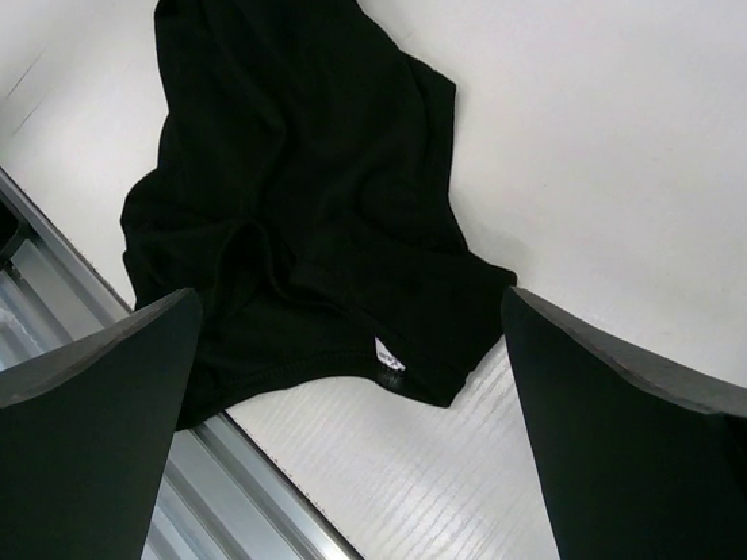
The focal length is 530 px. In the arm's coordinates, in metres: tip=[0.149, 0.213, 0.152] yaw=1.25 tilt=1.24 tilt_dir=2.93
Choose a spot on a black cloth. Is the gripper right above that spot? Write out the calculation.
Black cloth: pixel (292, 200)
Where the gripper would land: (427, 353)
Error right in the image: about -0.081 m
Error up in the image: about 0.098 m
Image right, in the arm's axes = (cos(yaw), sin(yaw)) = (cos(1.25), sin(1.25)) = (0.315, 0.949)
Image up, in the arm's axes = (-sin(yaw), cos(yaw)) = (-0.949, 0.315)
Move = error right * image right + error up * image up = -0.081 * (0.315, 0.949) + 0.098 * (-0.949, 0.315) = (-0.119, -0.046) m
Target = tip + move = (0.149, 0.213) + (-0.119, -0.046) = (0.030, 0.167) m
Length of the move = sqrt((-0.119)^2 + (-0.046)^2) = 0.128 m
Lined up (within 0.02 m)? 0.128 >= 0.02, so no
